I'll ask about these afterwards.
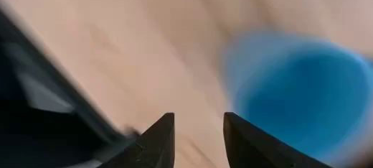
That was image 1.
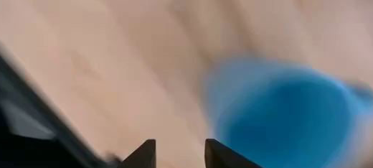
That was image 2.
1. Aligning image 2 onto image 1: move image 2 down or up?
up
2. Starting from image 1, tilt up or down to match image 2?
up
